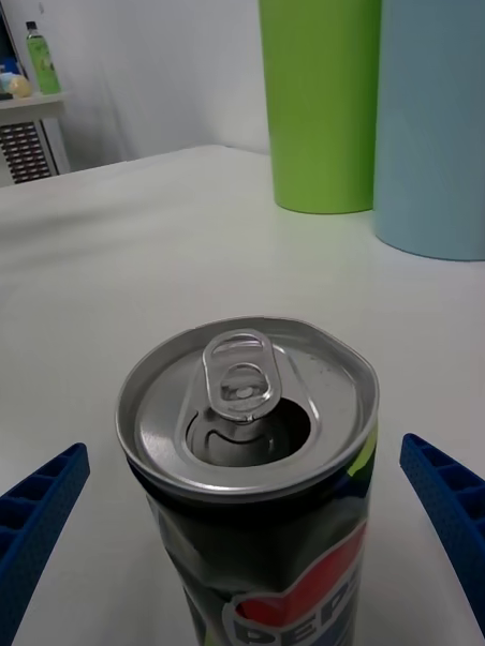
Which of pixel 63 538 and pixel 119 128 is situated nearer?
pixel 63 538

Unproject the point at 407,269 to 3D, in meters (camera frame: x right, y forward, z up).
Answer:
(0.135, 0.345, 0.044)

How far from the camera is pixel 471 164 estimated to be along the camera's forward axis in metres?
0.31

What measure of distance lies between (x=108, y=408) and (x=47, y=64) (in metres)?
1.58

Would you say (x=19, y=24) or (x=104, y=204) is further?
(x=19, y=24)

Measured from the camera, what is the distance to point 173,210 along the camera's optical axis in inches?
21.66

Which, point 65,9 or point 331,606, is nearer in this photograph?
point 331,606

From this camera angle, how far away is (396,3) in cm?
30.0

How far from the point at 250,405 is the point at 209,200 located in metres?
0.52

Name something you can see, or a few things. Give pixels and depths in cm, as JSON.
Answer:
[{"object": "can", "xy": [253, 467], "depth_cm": 7.2}]

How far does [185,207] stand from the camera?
1.819ft

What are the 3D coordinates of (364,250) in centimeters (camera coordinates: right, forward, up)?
(11.1, 38.5, 6.6)

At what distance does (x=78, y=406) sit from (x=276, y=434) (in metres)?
0.19

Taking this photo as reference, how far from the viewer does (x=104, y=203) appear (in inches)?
24.19

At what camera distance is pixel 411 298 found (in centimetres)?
30.6

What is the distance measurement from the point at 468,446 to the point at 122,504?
0.16 meters

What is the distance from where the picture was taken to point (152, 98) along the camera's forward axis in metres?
1.17

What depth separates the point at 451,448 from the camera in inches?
7.48
